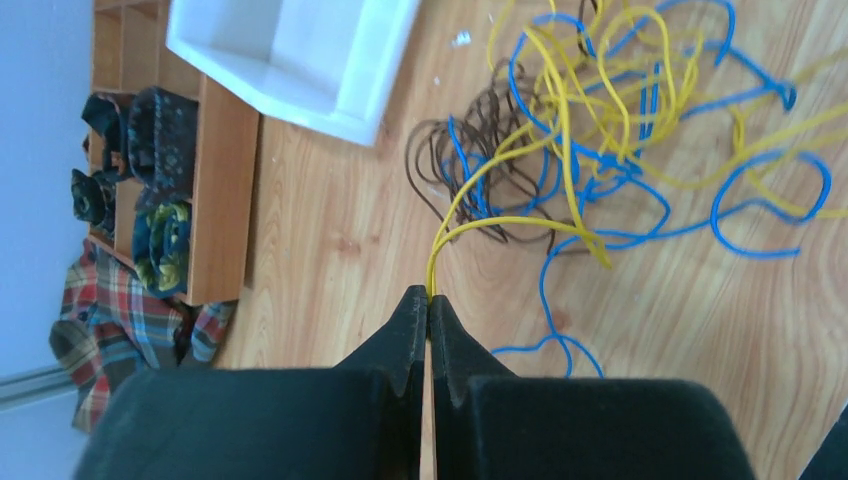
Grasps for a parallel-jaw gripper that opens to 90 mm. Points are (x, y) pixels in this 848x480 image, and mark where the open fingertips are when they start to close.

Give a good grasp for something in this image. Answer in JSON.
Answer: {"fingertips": [[455, 205], [607, 231]]}

